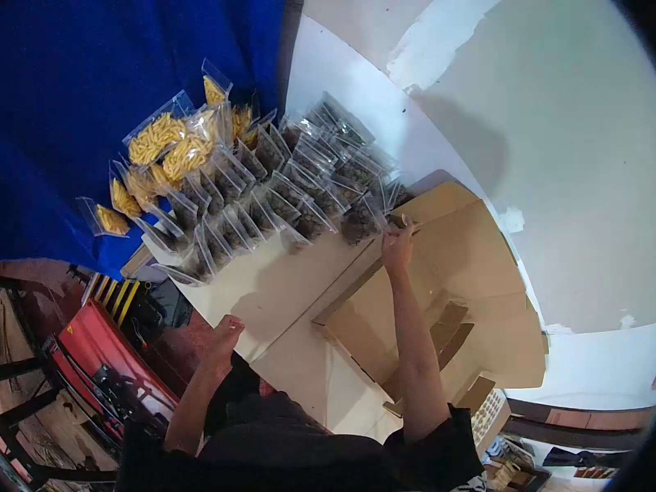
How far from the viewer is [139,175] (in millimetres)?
527

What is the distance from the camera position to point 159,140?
1.634ft

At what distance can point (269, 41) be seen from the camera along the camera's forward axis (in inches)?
17.87

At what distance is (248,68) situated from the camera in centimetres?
53.4

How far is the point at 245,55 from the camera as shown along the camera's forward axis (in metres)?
0.490

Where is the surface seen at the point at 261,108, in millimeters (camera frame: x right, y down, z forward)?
(-194, -413, 663)

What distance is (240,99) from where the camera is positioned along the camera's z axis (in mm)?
629

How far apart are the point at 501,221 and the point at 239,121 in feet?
2.523

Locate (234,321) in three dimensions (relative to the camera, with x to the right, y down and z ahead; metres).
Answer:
(-0.204, 0.169, 0.515)

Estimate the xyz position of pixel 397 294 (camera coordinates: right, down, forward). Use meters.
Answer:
(0.133, 0.093, 0.464)

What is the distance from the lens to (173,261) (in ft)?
1.714

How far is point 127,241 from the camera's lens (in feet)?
2.094

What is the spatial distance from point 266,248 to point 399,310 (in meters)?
0.340

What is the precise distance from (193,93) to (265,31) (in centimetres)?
25.3

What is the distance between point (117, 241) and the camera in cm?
62.3
